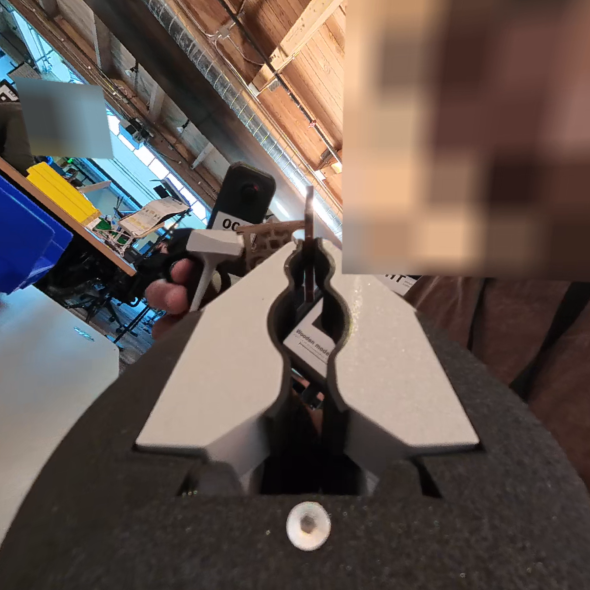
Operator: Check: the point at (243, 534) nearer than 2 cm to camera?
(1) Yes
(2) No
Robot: 2
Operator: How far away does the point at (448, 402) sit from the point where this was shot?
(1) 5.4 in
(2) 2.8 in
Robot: 2
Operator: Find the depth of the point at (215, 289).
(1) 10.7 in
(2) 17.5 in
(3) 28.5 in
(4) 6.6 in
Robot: 1
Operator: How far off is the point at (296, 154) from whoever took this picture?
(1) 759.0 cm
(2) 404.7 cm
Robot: 2
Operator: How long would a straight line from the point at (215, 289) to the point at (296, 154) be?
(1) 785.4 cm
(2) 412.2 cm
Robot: 2
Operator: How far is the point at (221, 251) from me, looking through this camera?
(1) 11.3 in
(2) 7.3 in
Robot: 2
